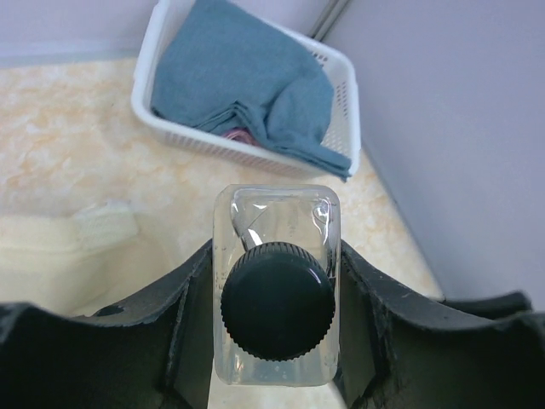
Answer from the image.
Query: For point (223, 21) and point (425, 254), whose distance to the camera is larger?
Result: point (425, 254)
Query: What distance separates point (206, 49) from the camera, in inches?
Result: 19.6 inches
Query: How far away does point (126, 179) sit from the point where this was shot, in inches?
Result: 19.1 inches
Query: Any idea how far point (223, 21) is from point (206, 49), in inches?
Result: 2.4 inches
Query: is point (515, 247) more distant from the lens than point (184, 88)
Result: yes
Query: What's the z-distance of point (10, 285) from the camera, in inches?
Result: 9.7 inches
